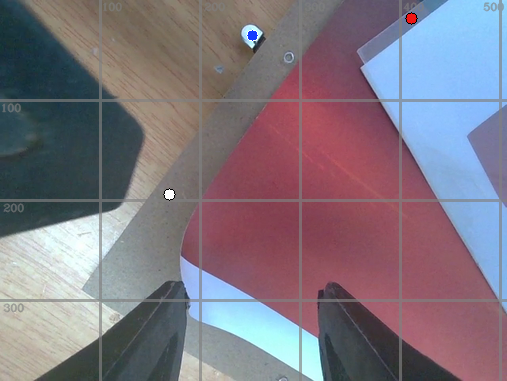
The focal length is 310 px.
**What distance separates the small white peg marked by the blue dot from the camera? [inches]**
roughly 4.6 inches

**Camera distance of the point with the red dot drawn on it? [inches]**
roughly 4.8 inches

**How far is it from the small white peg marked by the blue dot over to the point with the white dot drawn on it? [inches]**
roughly 2.7 inches

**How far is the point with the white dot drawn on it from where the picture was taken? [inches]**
roughly 4.7 inches

